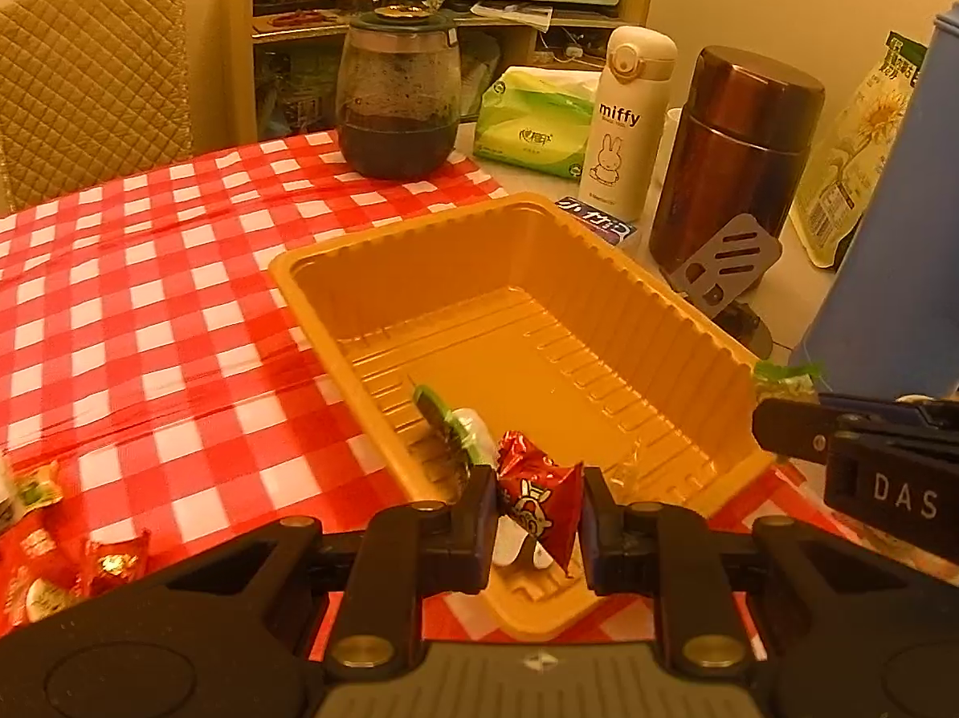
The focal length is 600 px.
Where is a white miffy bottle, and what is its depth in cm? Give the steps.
Position in the image: (633, 92)
Endpoints: (592, 116), (662, 129)
Size in the image = sqrt((662 - 592)^2 + (129 - 116)^2) = 71 px
Actual size: about 6.4 cm
Distance from the camera = focal length * actual size / size in the image = 600 * 6.4 / 71 = 54.1 cm
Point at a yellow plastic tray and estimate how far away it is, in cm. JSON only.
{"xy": [503, 306], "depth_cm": 44.5}
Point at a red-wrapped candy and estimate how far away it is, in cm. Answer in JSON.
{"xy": [539, 491], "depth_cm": 14.2}
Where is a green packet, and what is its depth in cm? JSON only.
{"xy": [535, 118], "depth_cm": 61.7}
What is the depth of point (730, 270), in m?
0.419
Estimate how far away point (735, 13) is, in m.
1.062
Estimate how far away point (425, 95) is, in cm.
52.5
